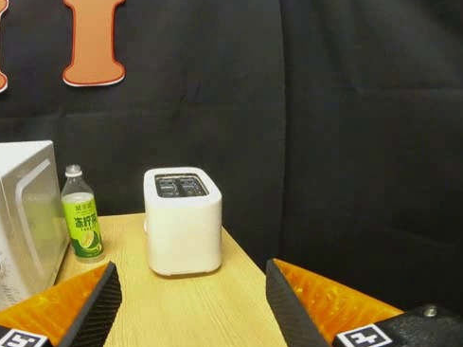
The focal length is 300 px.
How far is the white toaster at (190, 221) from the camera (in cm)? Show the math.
Real size: about 12.2 cm
Edge pixels: (144, 221), (222, 221)
Apparent size = 222 - 144 = 78 px
Distance from the camera = focal length * real size / apparent size = 300 * 12.2 / 78 = 46.9 cm
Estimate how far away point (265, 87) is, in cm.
86.1
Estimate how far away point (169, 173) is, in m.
0.59
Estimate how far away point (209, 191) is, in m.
0.48
